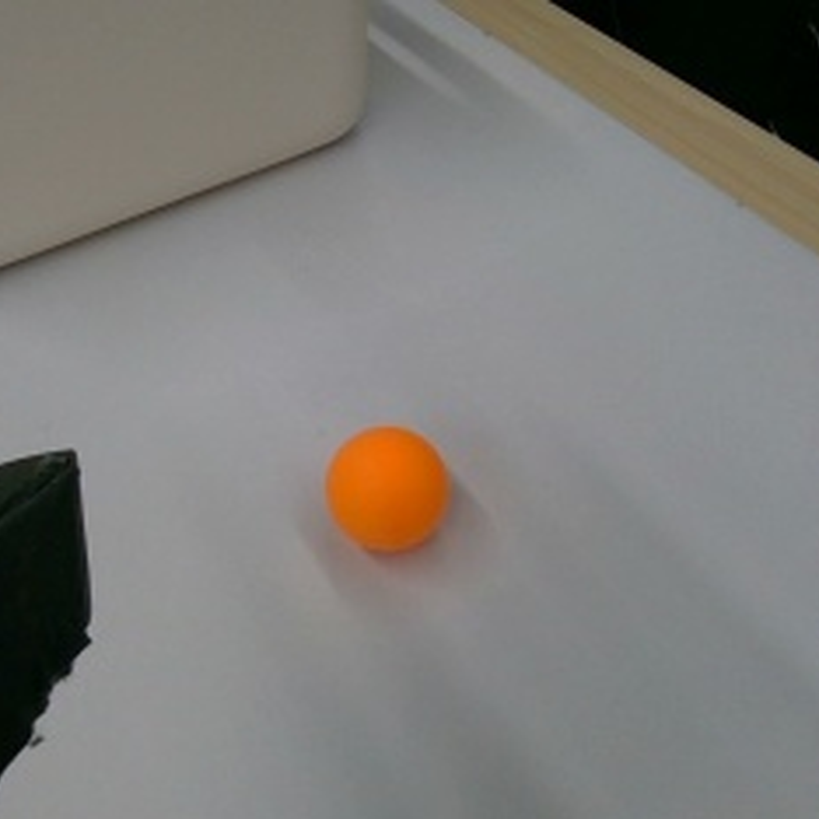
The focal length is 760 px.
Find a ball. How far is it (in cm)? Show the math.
Pixel: (393, 484)
Opposite edges: (390, 425), (390, 554)
Size in pixels = 554 - 425 = 129 px
True size: about 4.1 cm
Distance = focal length * true size / size in pixels = 760 * 4.1 / 129 = 24.2 cm
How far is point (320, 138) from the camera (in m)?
0.376
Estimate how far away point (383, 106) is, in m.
0.411
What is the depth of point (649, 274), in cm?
32.9
